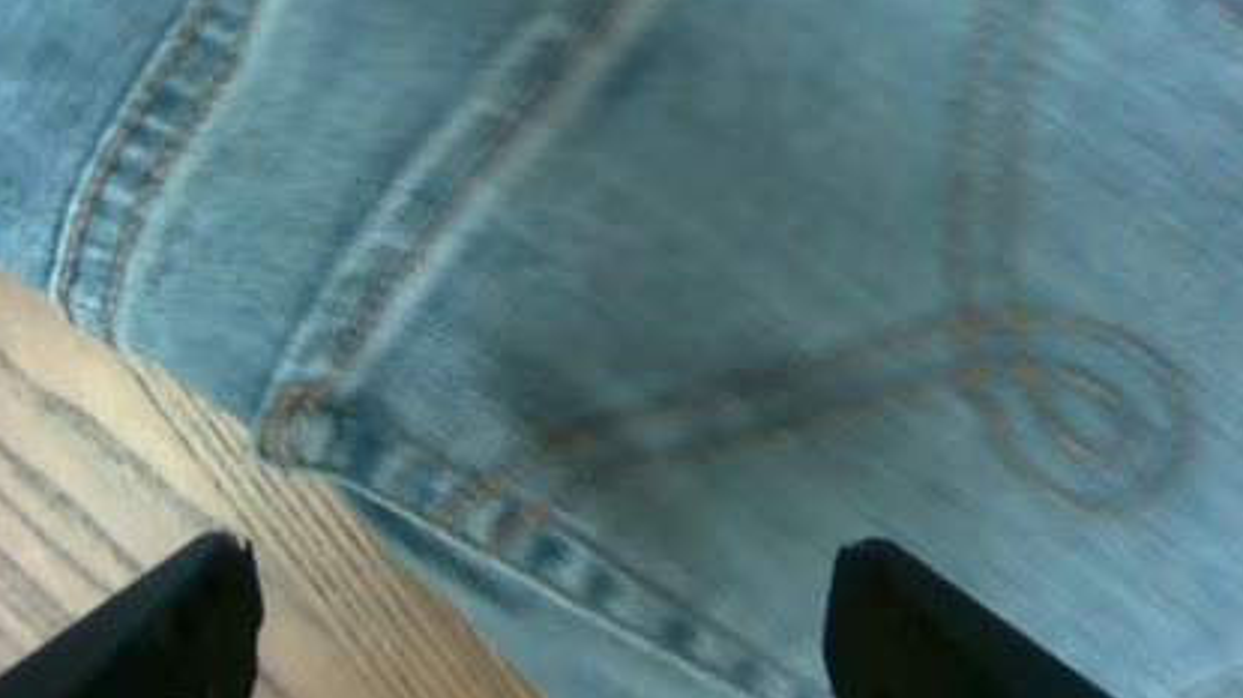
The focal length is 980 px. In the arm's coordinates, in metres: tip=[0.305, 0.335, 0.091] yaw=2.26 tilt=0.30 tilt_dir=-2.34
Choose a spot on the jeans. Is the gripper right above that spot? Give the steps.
Jeans: at (750, 118)
Going straight down, the gripper lands at: (558, 351)
Gap right in the picture ≈ 0.035 m
Gap up in the picture ≈ 0.045 m
Picture right, in the arm's axes = (cos(yaw), sin(yaw)) = (cos(2.26), sin(2.26)) = (-0.636, 0.772)
Picture up, in the arm's axes = (-sin(yaw), cos(yaw)) = (-0.772, -0.636)
Move = gap right · picture right + gap up · picture up = 0.035 · (-0.636, 0.772) + 0.045 · (-0.772, -0.636) = (-0.057, -0.002) m
Goal = tip + move = (0.305, 0.335) + (-0.057, -0.002) = (0.248, 0.333) m
Distance to move = √((-0.057)² + (-0.002)²) = 0.057 m
Lined up (within 0.02 m)? 0.057 ≥ 0.02, so no
